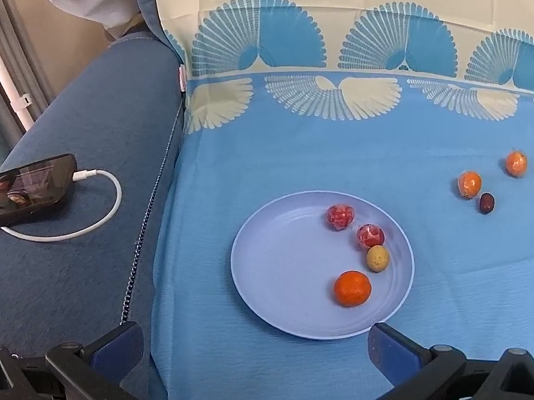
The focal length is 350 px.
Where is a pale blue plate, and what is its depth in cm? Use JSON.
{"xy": [289, 257], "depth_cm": 39.1}
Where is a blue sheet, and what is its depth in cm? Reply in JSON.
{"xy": [501, 280], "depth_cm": 33.6}
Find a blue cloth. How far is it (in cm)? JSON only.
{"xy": [26, 297], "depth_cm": 22.3}
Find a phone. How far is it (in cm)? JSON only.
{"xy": [21, 194], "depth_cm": 26.1}
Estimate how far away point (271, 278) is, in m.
0.37
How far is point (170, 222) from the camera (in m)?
0.44
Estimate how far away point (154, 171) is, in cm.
45.2
